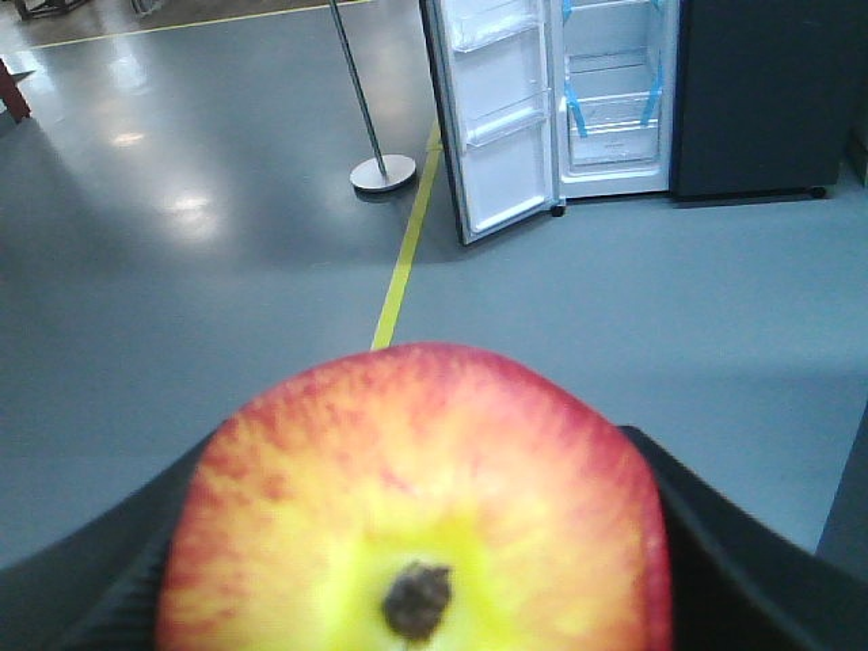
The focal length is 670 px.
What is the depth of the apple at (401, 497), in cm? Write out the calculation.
True span ≈ 6.2 cm
Edge pixels: (187, 497), (657, 497)
Apparent span = 657 − 187 = 470 px
Distance from the camera = focal length × true span / apparent span = 670 × 6.2 / 470 = 8.8 cm
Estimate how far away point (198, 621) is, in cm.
7.8
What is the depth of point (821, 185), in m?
2.068
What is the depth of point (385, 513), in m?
0.081
